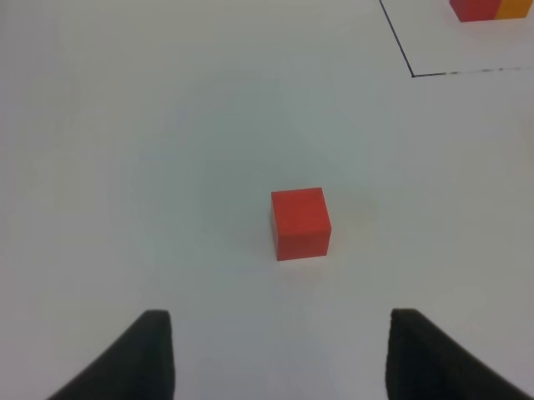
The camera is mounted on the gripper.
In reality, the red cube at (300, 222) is 1.6 in wide.
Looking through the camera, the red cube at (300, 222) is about 13.9 in away.
